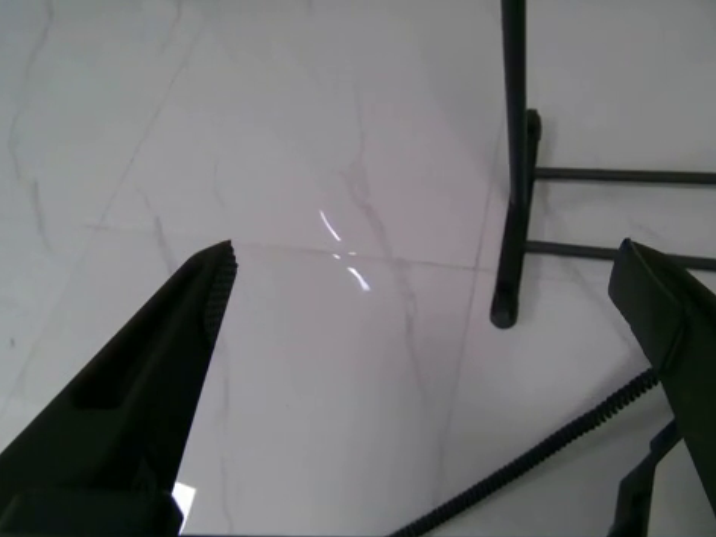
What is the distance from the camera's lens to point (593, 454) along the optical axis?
658 millimetres

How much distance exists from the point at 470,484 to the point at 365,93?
2.533 ft

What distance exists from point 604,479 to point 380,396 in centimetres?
33.2

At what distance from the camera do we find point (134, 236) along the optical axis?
3.408 ft

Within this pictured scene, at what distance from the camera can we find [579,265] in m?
0.769

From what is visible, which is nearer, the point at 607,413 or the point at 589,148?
the point at 607,413

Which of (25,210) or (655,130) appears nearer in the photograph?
(655,130)

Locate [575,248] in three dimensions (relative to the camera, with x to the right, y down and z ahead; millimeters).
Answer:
(350, -32, 777)

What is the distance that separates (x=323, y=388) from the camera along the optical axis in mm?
803

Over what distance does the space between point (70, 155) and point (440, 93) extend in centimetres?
87.0

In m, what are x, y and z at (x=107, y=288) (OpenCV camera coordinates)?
(-0.492, 0.039, 1.000)

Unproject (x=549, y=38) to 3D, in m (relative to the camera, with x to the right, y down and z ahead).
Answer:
(0.387, -0.463, 0.974)

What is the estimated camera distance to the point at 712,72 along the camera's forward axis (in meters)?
0.848

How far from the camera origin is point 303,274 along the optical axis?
900 millimetres

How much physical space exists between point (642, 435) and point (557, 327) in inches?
7.25

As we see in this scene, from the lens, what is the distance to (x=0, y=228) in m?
1.151

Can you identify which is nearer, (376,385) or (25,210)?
(376,385)

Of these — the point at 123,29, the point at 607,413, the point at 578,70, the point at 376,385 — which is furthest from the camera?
the point at 123,29

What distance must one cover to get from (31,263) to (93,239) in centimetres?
14.9

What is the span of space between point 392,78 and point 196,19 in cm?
60.1

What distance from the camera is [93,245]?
1.058m

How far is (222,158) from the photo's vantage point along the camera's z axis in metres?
1.068

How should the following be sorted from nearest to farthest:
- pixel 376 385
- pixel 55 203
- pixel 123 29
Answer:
pixel 376 385, pixel 55 203, pixel 123 29
